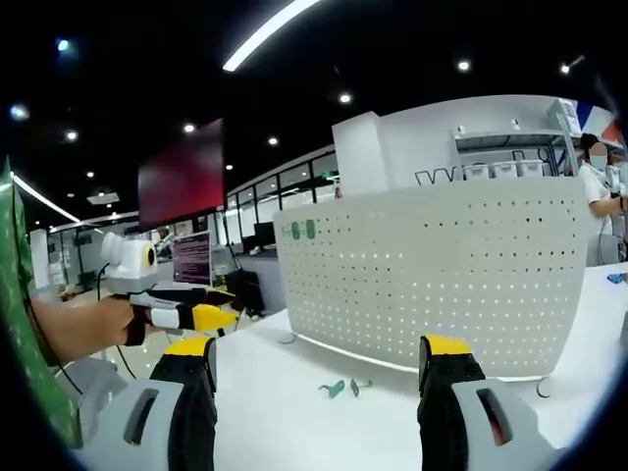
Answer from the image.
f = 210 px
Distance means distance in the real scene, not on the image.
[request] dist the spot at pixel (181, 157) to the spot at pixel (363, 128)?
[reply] 2.529 meters
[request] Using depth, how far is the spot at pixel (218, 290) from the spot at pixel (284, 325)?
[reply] 0.457 meters
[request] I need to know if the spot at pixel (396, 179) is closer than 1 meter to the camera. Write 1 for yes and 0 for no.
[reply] 0
